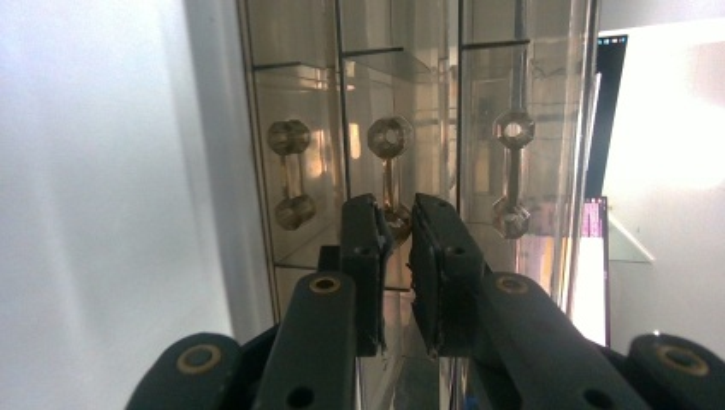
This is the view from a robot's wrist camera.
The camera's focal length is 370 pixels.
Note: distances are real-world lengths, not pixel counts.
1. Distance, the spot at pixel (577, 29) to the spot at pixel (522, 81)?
about 0.018 metres
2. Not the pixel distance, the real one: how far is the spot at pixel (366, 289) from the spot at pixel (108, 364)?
about 0.064 metres
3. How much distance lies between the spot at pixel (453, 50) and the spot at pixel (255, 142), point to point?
about 0.071 metres
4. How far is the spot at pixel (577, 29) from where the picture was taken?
about 0.097 metres
